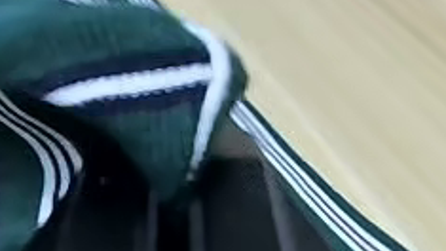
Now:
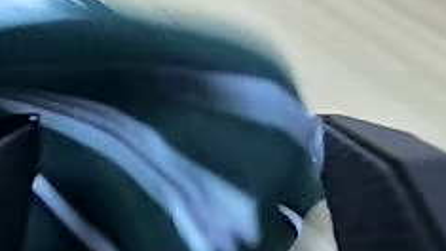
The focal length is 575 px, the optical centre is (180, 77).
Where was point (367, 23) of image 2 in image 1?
out of view
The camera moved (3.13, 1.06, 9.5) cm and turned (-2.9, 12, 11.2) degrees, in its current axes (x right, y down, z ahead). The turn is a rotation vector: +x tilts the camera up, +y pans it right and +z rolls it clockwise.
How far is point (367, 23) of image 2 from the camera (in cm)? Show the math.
In image 1: out of view, so can't triangulate
Depth: about 19.0 cm
